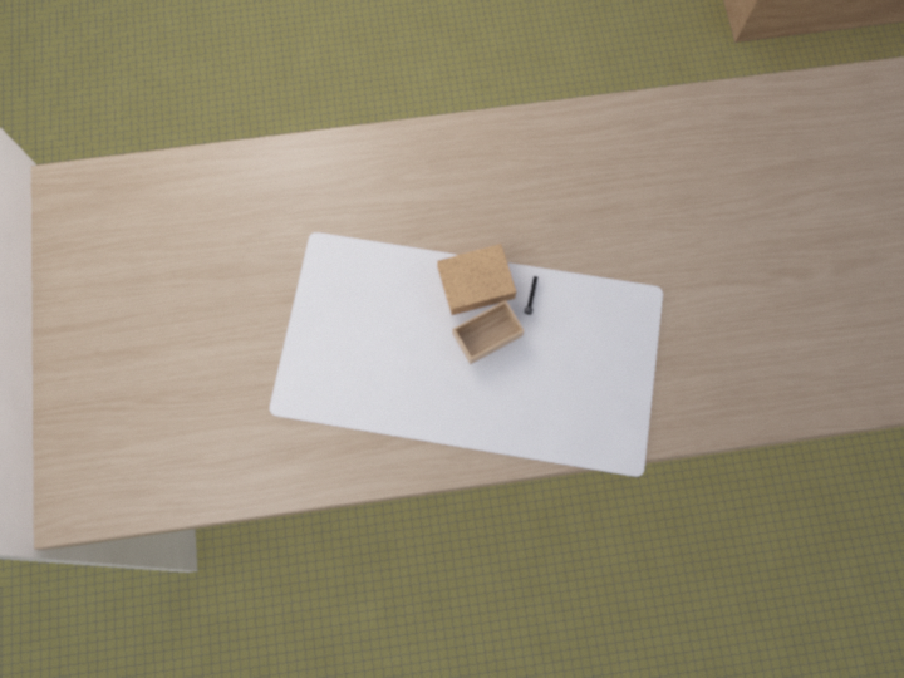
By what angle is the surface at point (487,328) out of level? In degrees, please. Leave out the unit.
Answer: 0
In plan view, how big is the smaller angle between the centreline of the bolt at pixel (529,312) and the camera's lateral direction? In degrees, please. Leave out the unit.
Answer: 77
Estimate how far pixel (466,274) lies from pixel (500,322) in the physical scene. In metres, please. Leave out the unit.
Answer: 0.081
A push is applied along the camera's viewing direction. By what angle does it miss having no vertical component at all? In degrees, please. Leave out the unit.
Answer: 74
